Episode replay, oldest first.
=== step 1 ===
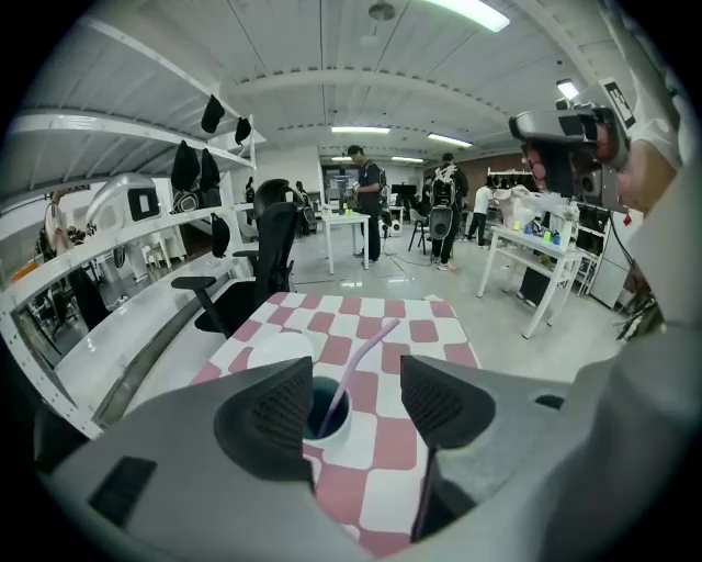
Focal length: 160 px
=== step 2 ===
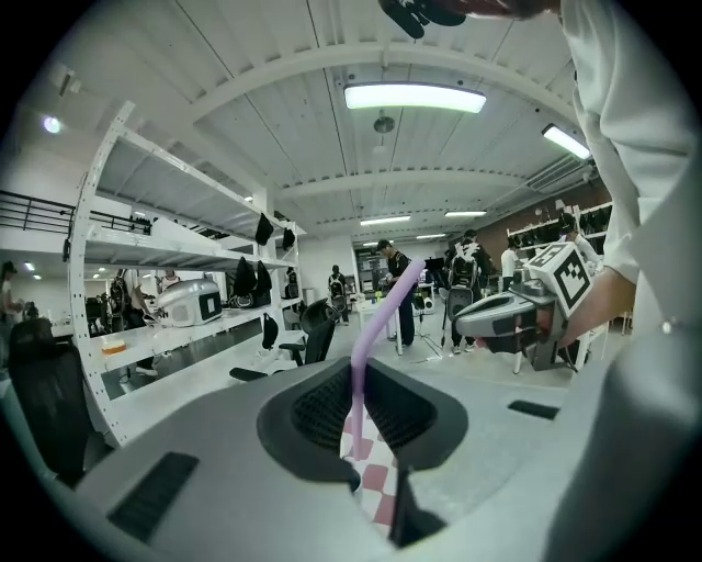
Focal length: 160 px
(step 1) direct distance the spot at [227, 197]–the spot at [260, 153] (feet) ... 11.2
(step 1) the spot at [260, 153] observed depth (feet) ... 11.8
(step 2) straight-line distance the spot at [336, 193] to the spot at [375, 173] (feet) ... 2.9
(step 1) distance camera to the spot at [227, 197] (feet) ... 5.1
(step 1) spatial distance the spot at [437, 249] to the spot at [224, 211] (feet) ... 9.3
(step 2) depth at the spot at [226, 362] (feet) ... 3.3
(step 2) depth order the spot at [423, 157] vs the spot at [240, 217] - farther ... spot at [423, 157]
